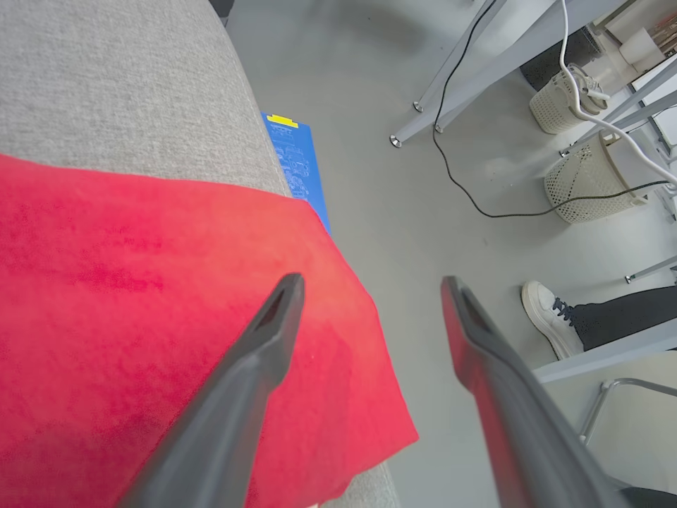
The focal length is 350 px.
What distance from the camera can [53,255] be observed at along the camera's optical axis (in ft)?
0.423

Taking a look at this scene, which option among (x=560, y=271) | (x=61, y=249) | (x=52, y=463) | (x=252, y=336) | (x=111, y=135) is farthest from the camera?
(x=560, y=271)

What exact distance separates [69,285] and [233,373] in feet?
0.313

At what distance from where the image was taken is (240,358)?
0.248 ft

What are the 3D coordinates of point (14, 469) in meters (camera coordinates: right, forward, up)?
(-0.097, 0.103, -0.064)

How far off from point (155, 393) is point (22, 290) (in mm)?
57

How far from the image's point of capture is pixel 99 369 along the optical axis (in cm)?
12.3

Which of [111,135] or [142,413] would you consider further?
[111,135]

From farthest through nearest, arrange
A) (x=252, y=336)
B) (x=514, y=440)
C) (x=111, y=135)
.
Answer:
(x=111, y=135), (x=252, y=336), (x=514, y=440)

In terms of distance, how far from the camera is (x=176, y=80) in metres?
0.210

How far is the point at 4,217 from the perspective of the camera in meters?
0.122

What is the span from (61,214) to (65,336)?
4.6 cm

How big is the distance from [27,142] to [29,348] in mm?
87

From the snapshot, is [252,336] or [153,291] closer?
[252,336]

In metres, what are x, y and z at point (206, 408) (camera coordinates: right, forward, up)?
(-0.024, 0.064, -0.028)

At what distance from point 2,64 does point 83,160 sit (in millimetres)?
55

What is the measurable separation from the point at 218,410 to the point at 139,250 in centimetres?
10.3

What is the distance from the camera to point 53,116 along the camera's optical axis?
15.6cm

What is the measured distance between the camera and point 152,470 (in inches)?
2.14

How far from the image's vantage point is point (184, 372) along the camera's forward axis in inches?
5.31

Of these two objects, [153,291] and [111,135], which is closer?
[153,291]

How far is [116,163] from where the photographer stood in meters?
0.166

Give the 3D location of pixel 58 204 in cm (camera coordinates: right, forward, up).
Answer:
(-10.5, 13.3, 1.8)
